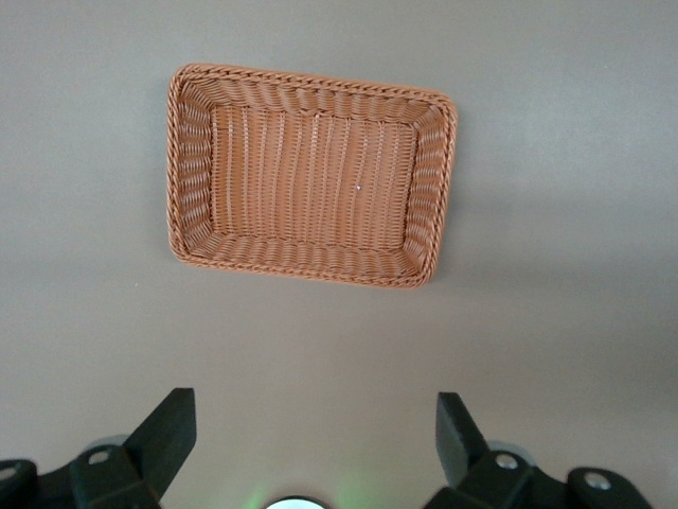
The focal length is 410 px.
Which is at a greater distance from the camera, point x=135, y=334 or point x=415, y=67?
[a] point x=415, y=67 [b] point x=135, y=334

[b] point x=135, y=334

In this image, is point x=7, y=182 over 40 centimetres away from the camera?
[a] No [b] Yes

[b] Yes

From this vantage point, how far off is point x=157, y=274?
[a] 131 centimetres [b] 60 centimetres [c] 287 centimetres

[b] 60 centimetres

please estimate depth for point x=54, y=349
[a] 16 centimetres [b] 63 centimetres [c] 125 centimetres [d] 31 centimetres

[b] 63 centimetres

Can you tell how far point x=600, y=127 is from the camera?
[a] 55 centimetres [b] 32 centimetres [c] 92 centimetres

[a] 55 centimetres

i need the depth for point x=137, y=56
[a] 53 centimetres [b] 25 centimetres [c] 233 centimetres [d] 111 centimetres

[a] 53 centimetres

